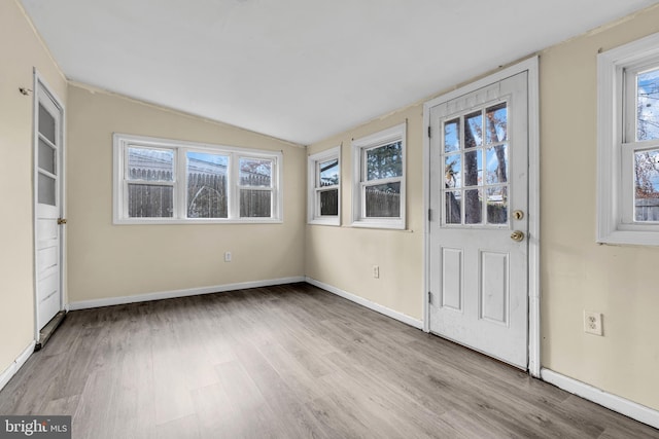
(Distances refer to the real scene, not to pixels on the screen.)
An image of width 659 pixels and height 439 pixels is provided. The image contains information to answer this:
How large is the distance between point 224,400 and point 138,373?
29.7 inches

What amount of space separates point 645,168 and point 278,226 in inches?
156

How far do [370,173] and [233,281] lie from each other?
95.7 inches

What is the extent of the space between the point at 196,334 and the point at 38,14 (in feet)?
9.00

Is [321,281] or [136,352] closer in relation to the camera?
[136,352]

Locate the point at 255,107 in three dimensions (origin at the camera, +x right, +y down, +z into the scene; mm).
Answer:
(-836, -1274, 3506)

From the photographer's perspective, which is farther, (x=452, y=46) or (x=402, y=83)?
(x=402, y=83)

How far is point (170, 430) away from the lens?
1.54 m

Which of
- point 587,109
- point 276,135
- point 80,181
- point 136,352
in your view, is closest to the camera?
point 587,109

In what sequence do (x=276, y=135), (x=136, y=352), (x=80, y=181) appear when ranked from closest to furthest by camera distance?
(x=136, y=352), (x=80, y=181), (x=276, y=135)

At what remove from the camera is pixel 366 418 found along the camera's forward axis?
1643 millimetres

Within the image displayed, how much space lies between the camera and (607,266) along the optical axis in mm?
1760

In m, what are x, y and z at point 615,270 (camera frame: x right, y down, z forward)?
(1.60, 0.29, 1.73)

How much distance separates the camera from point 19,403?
1731mm

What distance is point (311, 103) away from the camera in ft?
10.7

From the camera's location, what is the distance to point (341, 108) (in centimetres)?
329

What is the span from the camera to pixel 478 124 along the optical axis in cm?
245

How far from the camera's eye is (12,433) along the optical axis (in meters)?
1.50

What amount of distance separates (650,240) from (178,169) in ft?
14.5

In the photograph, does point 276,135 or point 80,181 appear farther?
point 276,135

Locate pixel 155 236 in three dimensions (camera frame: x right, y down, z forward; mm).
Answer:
(-2179, 220, 3877)

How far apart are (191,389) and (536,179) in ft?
8.57

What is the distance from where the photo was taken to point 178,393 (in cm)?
187
